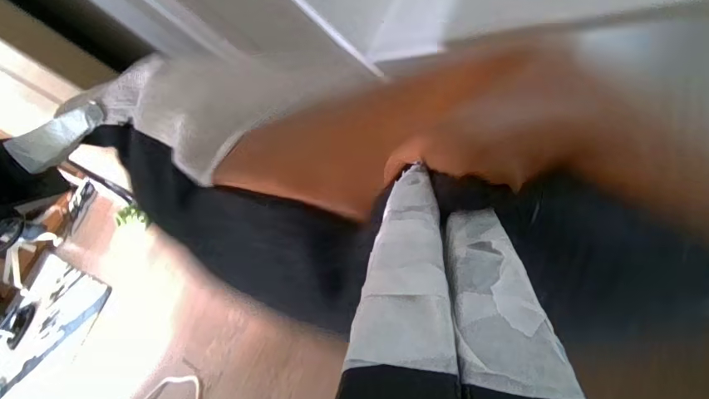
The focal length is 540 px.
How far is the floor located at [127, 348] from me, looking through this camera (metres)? Roughly 2.474m.
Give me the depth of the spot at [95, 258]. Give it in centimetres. It's about 366.5cm away.
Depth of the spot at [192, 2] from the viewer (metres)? 0.636m.
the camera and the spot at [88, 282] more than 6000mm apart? no
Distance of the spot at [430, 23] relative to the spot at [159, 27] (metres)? The distance is about 0.331m.
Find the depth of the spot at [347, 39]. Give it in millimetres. Close to 748mm.
